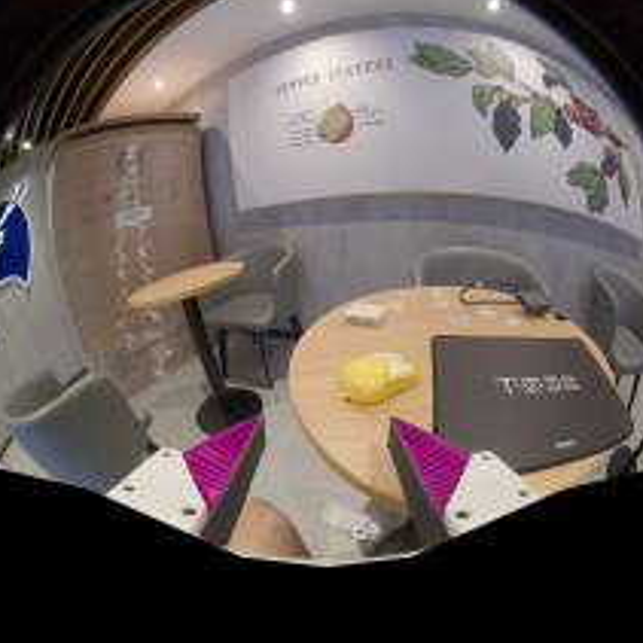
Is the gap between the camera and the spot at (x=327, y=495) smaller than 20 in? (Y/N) N
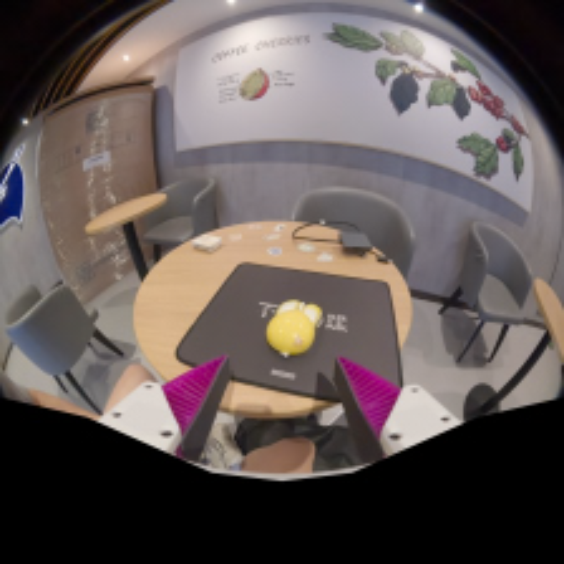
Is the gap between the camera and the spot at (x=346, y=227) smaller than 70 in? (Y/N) Y
